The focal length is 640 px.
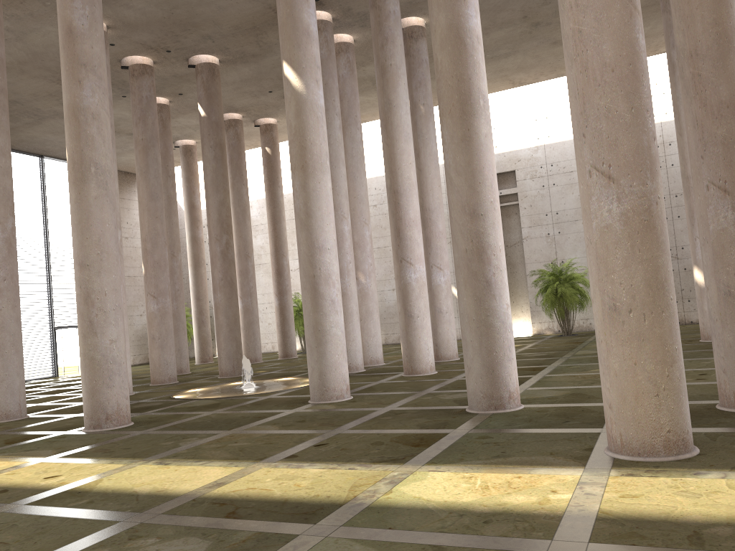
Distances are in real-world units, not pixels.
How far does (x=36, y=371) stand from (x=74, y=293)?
4.07 metres

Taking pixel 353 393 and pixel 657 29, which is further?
pixel 657 29

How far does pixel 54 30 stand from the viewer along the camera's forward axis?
18.2 m

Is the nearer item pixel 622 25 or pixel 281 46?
pixel 622 25

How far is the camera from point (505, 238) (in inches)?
1128

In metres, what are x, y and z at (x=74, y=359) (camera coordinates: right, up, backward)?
(-18.41, -5.29, -39.96)

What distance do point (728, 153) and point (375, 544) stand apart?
260 inches

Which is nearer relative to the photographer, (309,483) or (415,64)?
(309,483)

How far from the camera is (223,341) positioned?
20318 mm

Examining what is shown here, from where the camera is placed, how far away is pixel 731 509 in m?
4.60

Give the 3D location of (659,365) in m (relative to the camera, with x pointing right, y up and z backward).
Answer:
(2.80, -0.86, -6.11)

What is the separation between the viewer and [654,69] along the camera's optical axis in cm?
2596

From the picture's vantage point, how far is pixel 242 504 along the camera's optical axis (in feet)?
19.2

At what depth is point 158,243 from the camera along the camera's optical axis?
20.2 m

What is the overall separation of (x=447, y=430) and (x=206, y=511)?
3.68 m

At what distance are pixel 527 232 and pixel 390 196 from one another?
13.6m

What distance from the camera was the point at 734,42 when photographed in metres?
8.04

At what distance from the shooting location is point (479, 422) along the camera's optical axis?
8.83m

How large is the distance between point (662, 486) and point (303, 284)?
8.30 m

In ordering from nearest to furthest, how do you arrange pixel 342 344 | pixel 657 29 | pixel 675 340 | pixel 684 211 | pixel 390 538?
pixel 390 538 → pixel 675 340 → pixel 342 344 → pixel 657 29 → pixel 684 211

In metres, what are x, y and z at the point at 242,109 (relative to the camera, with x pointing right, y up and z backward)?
(-5.19, 6.88, -26.36)

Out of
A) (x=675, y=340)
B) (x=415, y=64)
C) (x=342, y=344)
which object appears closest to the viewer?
(x=675, y=340)

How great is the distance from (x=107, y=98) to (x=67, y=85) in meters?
0.70
